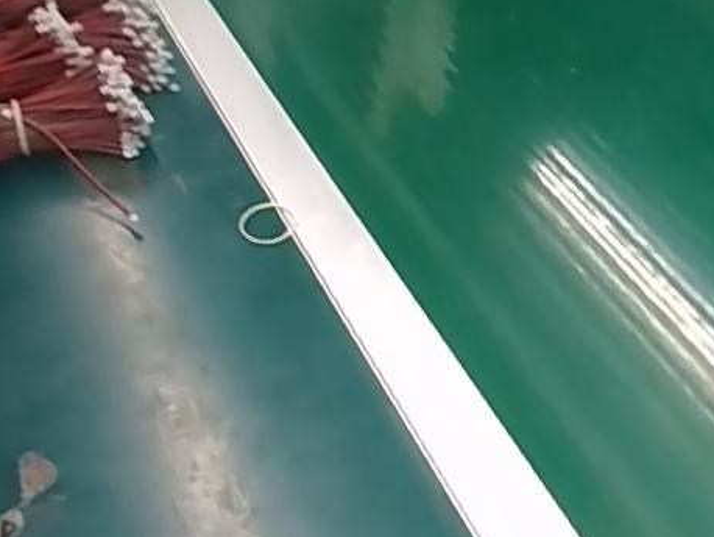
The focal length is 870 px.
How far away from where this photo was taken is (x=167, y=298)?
465mm

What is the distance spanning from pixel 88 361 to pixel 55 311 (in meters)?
0.041

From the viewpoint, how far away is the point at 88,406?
41.7 cm

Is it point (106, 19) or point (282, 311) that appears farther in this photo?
point (106, 19)

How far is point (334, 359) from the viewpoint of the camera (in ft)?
1.392

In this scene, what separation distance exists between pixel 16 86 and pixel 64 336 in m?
0.181

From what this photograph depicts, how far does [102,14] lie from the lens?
57.6cm

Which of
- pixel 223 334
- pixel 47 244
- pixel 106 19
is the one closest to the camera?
pixel 223 334

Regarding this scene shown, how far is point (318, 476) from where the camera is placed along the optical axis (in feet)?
1.293

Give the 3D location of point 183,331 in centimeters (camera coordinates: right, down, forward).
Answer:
(-8.9, 3.2, 45.0)

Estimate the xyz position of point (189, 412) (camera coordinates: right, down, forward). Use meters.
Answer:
(-0.079, 0.068, 0.416)

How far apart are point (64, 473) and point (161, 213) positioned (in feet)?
0.575

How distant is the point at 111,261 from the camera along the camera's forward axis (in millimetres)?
482

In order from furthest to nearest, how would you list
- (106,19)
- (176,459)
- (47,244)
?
1. (106,19)
2. (47,244)
3. (176,459)

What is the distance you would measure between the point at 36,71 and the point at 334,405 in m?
0.287

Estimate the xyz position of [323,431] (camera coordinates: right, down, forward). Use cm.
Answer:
(-1.6, 7.5, 40.7)

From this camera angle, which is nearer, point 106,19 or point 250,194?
point 250,194

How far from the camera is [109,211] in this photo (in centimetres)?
51.1

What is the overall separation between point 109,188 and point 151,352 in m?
0.132

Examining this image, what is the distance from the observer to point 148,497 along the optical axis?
0.385m

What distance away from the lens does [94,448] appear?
401mm

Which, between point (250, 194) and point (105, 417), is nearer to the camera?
point (105, 417)

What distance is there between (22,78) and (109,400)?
0.750 ft
